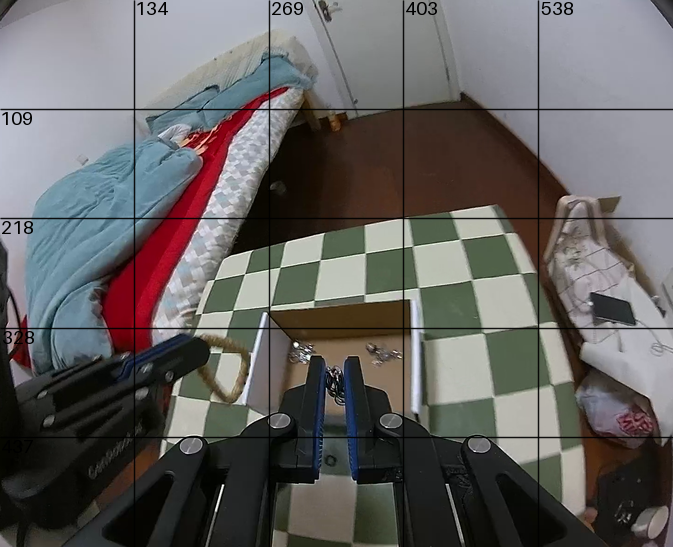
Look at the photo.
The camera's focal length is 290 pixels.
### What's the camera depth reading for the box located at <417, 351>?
The box located at <417, 351> sits about 23.8 cm away.

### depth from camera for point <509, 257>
Around 34.3 cm.

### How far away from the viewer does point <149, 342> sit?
It's about 43.4 cm away.

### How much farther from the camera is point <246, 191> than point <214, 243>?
Looks like 16.0 cm.

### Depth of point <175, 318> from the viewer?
Somewhere near 47.1 cm.

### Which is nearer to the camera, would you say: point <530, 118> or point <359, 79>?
Point <530, 118> is closer.

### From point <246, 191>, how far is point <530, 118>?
roughly 123.0 cm

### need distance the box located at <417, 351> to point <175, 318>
About 44.1 cm, straight-line.

